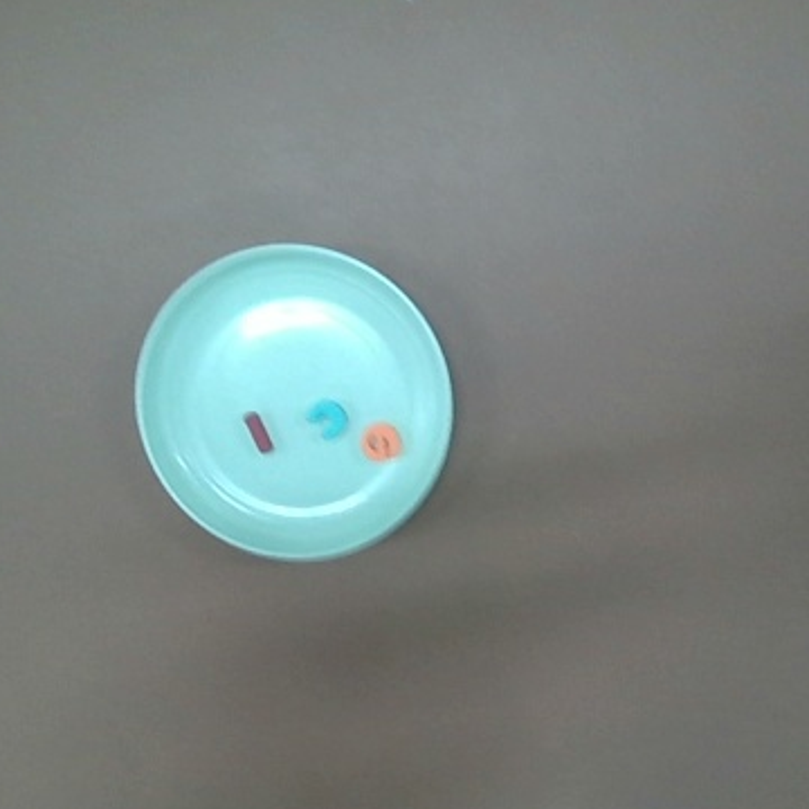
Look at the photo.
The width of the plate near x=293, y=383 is 198 mm.
